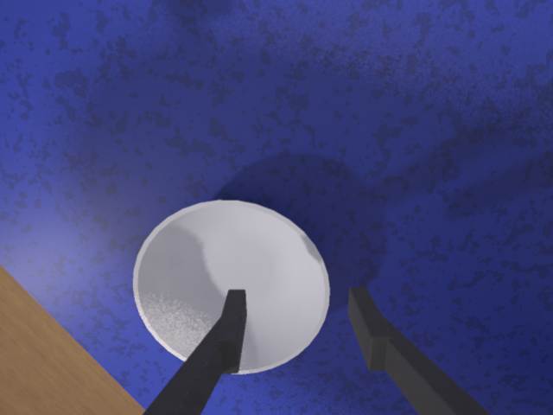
How far does the bowl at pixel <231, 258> sit from the gripper fingertips in centimeters? Format: JSON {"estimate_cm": 7.2}
How far do you have to raise or lower the gripper, in its own frame, to point straight at pixel <512, 309> in centimeters? Format: JSON Positive means down. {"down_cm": 4.3}
Tell me the end-effector-frame translation to pixel <258, 45>. Report lengths in centimeters. Format: JSON Positive means right and down and forward. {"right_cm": -2.2, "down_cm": -14.1, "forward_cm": 6.0}
Looking down the gripper's axis, how far ahead of the tips is pixel <512, 309> in centimeters? Format: JSON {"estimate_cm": 5.4}
I'm teleoperating. How do I nudge the gripper in its own frame to get to pixel <504, 360> in centimeters? Format: JSON Positive means right and down and forward. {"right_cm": 17.5, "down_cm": 9.2, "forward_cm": 5.4}
Sideways distance, fingertips to pixel <512, 309> in centimeters? Format: JSON Positive means right. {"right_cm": 17.1}
